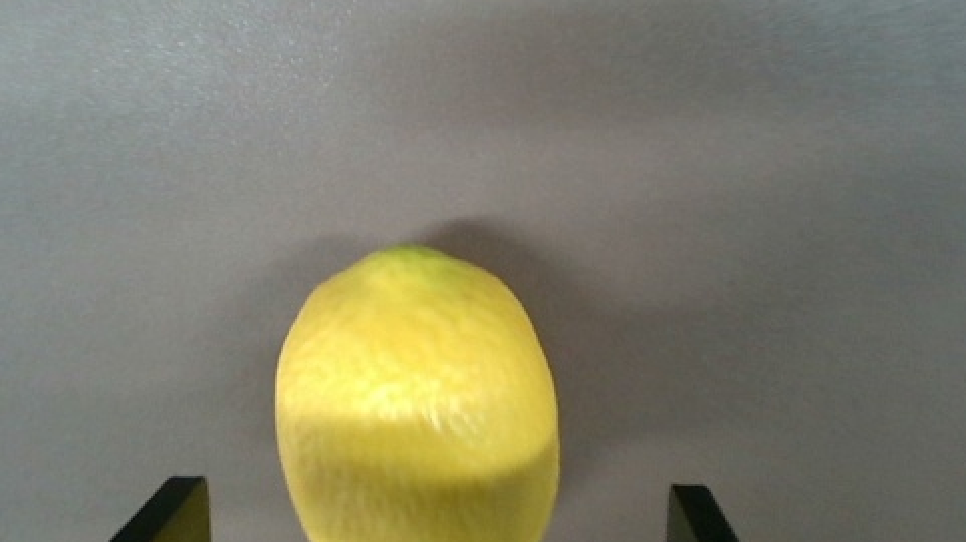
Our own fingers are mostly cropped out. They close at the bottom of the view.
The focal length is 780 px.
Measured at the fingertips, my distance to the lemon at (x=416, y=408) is 3.1 centimetres.
